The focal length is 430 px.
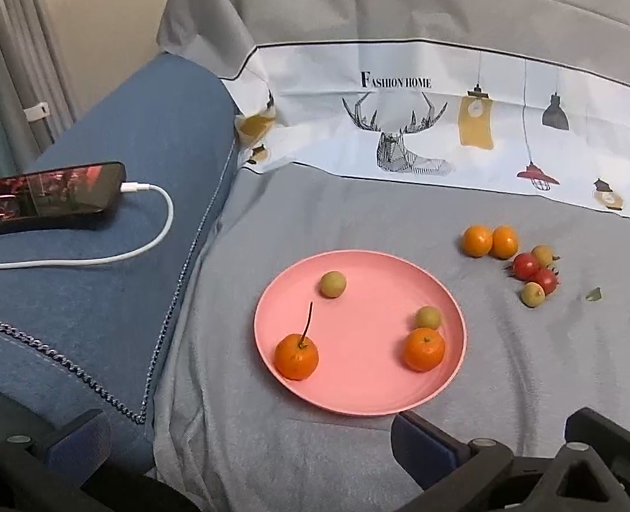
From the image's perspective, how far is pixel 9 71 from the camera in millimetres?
623

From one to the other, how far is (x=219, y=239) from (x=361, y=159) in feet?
0.94

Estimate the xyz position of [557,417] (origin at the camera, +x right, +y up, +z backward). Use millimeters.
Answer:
(228, -136, -329)

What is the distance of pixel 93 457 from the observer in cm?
10.5

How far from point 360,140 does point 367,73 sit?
0.413 ft

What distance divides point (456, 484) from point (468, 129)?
0.73 m

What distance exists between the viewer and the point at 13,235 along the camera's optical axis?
0.28m

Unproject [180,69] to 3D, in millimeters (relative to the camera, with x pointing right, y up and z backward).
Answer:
(-198, 296, -607)

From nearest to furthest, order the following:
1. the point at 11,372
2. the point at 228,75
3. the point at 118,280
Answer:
the point at 11,372
the point at 118,280
the point at 228,75

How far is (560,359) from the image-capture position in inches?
14.95

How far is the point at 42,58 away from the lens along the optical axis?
774 mm

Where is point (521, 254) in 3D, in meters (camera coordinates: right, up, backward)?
(0.253, 0.009, -0.484)

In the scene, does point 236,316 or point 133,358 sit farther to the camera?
point 236,316

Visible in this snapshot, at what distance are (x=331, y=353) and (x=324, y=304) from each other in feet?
0.20

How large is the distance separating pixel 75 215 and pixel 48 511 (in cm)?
28.0

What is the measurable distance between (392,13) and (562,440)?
652 millimetres

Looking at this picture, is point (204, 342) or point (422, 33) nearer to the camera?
point (204, 342)

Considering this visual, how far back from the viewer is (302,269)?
0.45 meters

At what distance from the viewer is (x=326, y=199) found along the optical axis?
579 millimetres

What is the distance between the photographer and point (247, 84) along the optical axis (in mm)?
639

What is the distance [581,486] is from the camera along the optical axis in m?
0.07

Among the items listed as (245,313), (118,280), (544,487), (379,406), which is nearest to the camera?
(544,487)
